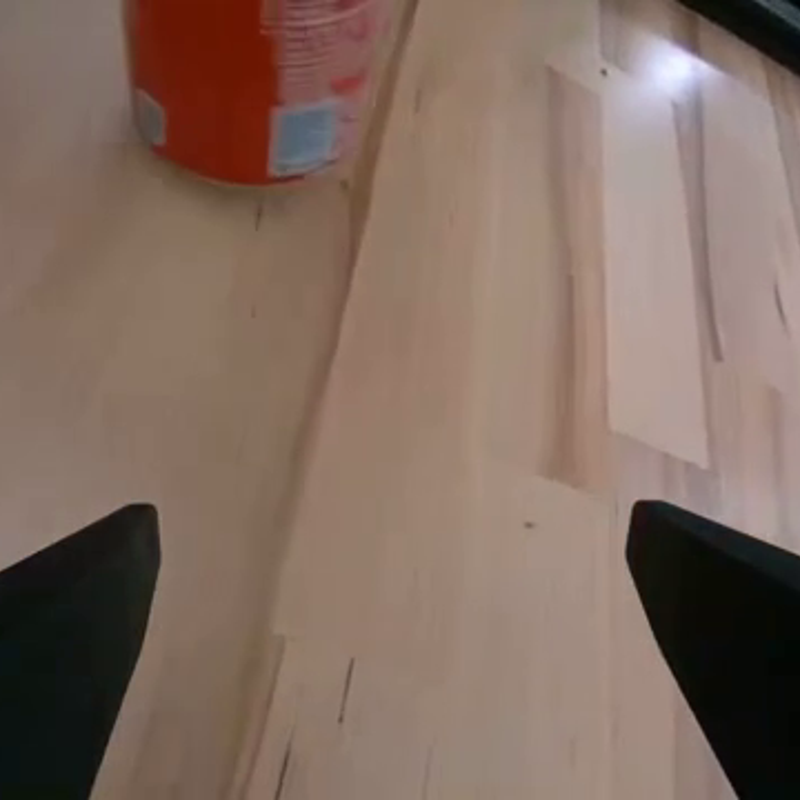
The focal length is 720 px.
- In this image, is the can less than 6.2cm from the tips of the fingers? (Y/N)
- N.
